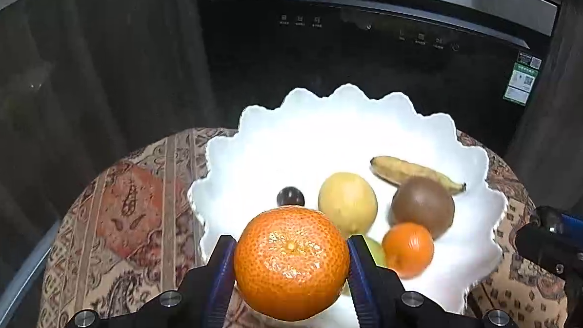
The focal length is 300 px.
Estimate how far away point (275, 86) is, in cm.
54.6
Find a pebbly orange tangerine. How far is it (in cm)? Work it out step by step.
Position in the image: (290, 252)
Edge pixels: (237, 245), (345, 281)
Span in pixels = √((345 − 237)² + (281 − 245)²) = 114 px
True span ≈ 4.1 cm
Distance from the camera = focal length × true span / span in pixels = 300 × 4.1 / 114 = 10.8 cm
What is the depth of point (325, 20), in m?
0.421
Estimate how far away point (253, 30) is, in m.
0.478
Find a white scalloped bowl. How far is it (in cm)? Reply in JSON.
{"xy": [314, 137], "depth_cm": 34.4}
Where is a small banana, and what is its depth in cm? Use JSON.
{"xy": [395, 170], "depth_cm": 30.1}
